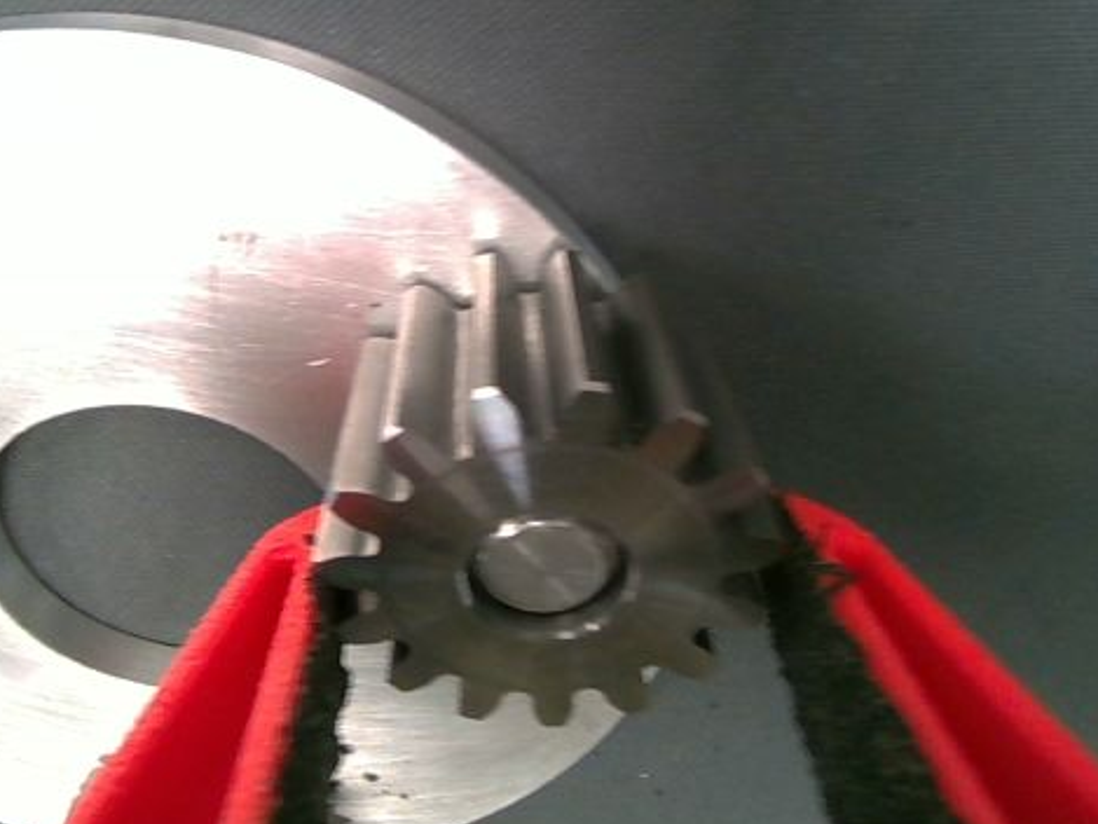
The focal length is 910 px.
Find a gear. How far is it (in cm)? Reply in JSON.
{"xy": [560, 551], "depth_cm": 8.1}
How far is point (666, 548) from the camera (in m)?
0.080
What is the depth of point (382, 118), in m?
0.096
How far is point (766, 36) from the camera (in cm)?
9.8
